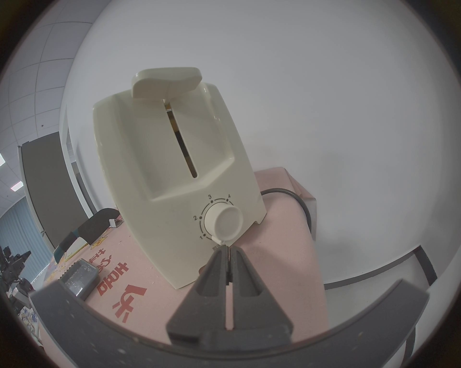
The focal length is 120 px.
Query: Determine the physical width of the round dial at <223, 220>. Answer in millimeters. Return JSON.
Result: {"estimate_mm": 30}
